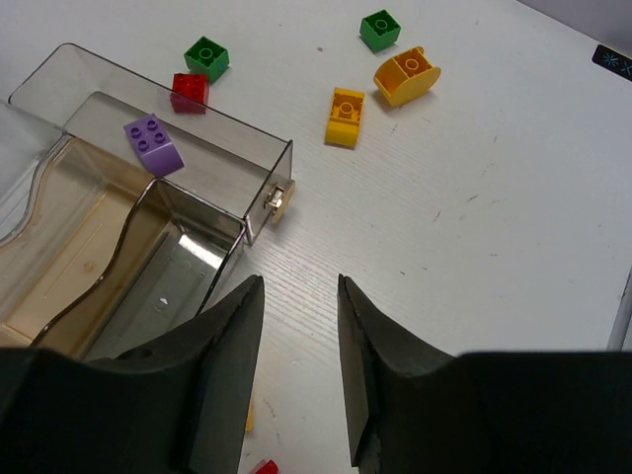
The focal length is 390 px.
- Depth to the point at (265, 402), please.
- 0.308 metres
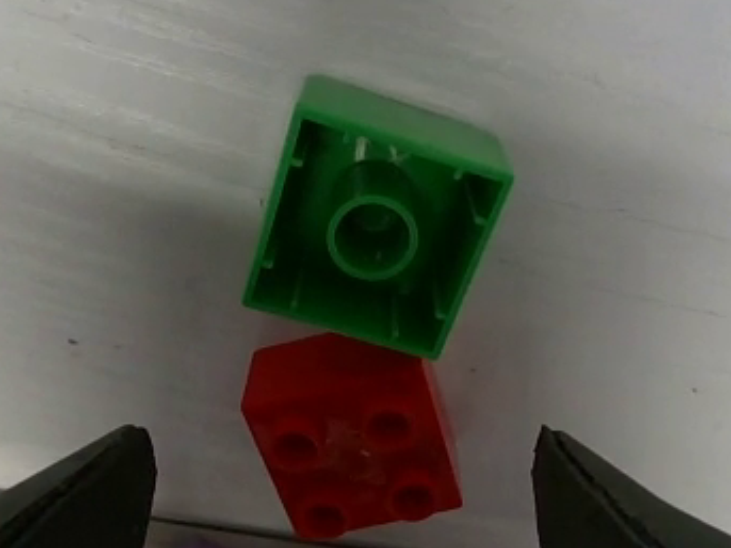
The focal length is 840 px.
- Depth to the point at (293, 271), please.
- 0.129 metres
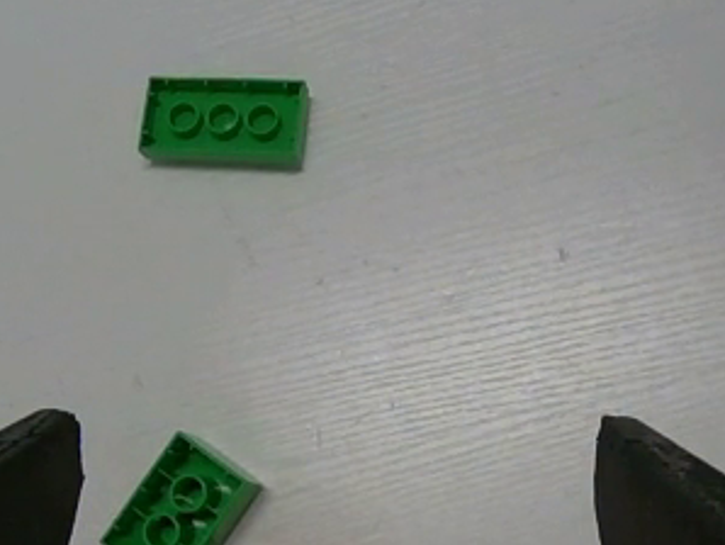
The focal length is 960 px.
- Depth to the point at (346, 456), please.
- 0.343 metres
